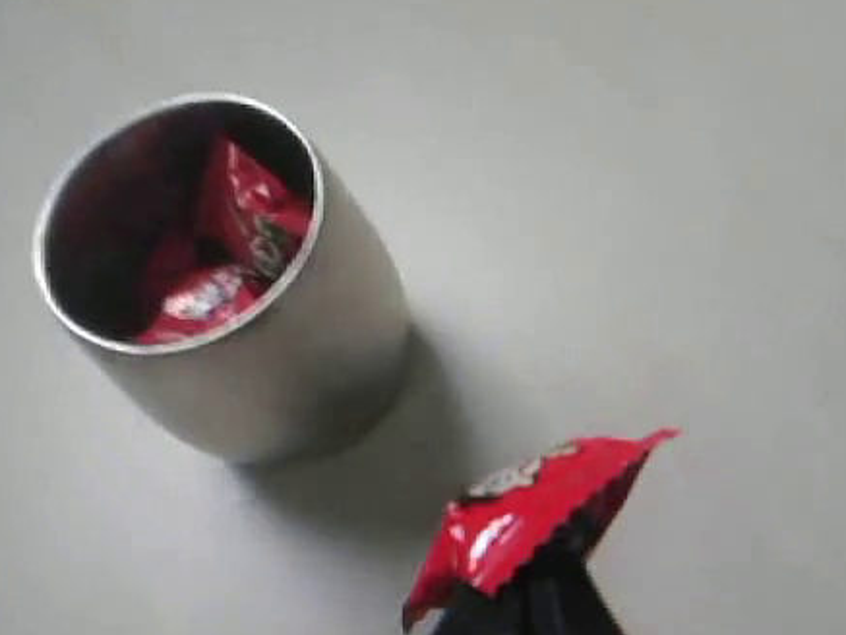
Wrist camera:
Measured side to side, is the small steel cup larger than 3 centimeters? Yes.
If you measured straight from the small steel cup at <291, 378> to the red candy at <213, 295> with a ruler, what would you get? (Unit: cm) Approximately 2.7 centimeters.
